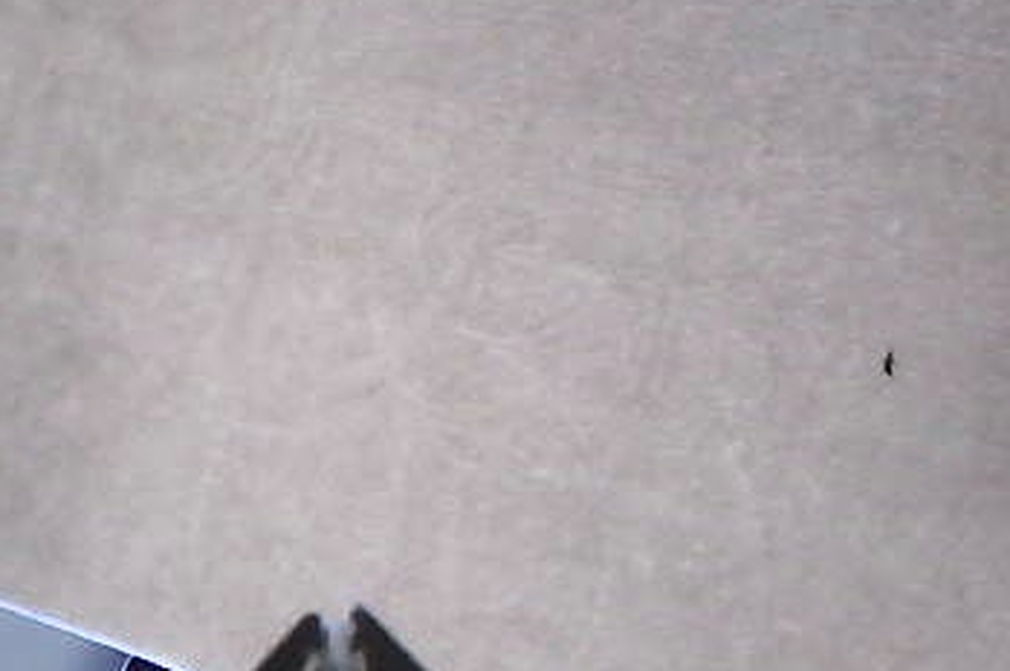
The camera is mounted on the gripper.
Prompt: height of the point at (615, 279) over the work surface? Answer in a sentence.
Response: Measured up from the work surface, the point at (615, 279) is at 0.0 cm.

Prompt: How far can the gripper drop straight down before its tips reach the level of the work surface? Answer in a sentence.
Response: The tool tip's height over the work surface is 21.6 cm.

